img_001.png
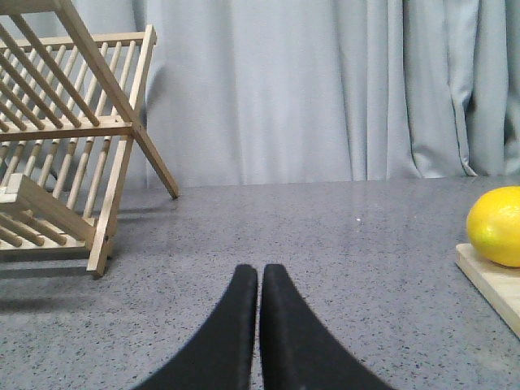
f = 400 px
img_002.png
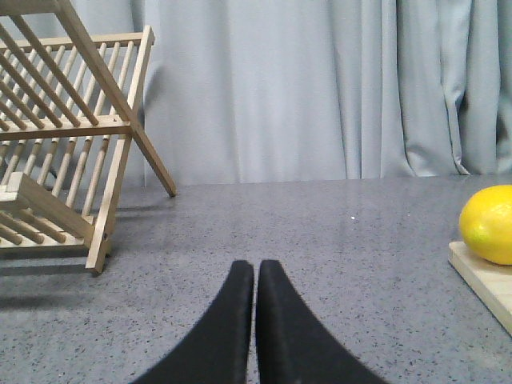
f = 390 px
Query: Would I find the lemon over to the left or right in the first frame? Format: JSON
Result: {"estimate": "right"}
